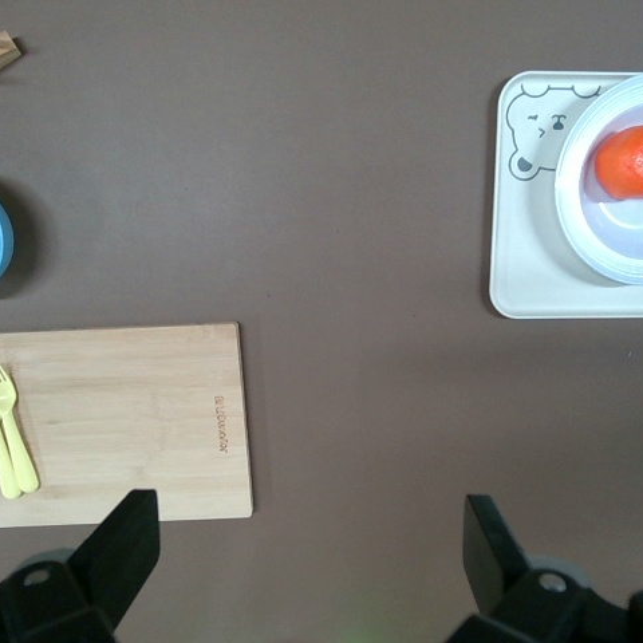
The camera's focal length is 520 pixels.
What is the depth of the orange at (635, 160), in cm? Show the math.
True size ≈ 7.2 cm
Endpoints: (634, 127), (638, 197)
Size in pixels = sqrt((638 - 634)^2 + (197 - 127)^2) = 70 px
Distance from the camera = focal length * true size / size in pixels = 520 * 7.2 / 70 = 53.5 cm
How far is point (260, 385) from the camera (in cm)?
60.8
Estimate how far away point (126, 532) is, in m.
0.130
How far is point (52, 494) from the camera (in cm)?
61.4
